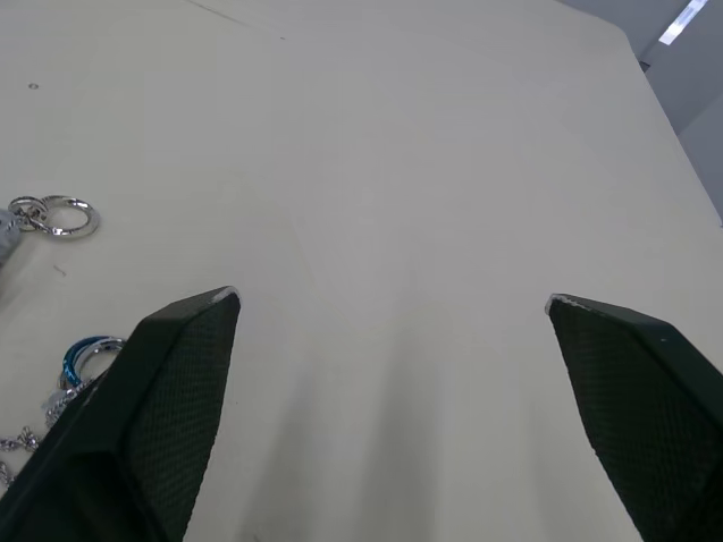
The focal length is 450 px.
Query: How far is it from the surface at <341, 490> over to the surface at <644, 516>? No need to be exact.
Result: 8 centimetres.
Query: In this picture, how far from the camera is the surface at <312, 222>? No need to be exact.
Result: 19 centimetres.
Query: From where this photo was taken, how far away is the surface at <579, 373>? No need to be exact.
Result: 9 centimetres.
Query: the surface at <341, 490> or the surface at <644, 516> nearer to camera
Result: The surface at <644, 516>.
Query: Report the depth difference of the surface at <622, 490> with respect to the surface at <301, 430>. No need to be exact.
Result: -6 centimetres.
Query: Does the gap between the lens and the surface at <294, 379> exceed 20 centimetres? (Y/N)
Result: N.
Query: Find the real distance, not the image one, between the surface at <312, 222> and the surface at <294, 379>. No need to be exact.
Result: 7 centimetres.
